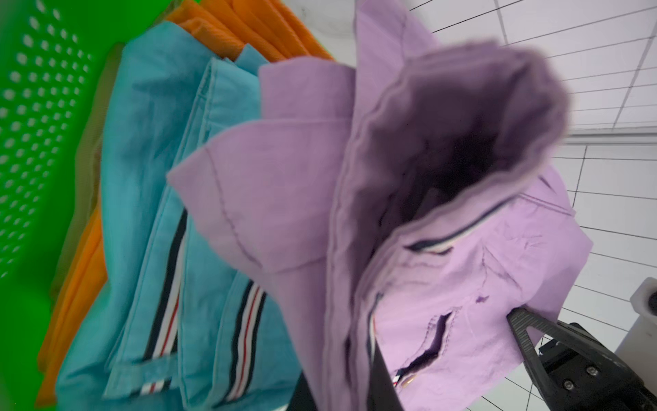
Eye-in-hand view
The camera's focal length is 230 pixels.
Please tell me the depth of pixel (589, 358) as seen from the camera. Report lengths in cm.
Approximately 16.7 cm
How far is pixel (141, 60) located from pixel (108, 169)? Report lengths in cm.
Approximately 5.4 cm
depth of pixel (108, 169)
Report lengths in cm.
Approximately 11.6 cm
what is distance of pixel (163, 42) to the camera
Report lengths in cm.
Approximately 11.5 cm
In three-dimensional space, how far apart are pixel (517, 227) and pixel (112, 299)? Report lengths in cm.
Approximately 24.5 cm
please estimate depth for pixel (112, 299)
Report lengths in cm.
Approximately 12.2 cm
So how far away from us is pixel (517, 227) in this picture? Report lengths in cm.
Approximately 15.3 cm
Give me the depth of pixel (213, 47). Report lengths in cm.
Approximately 12.5 cm
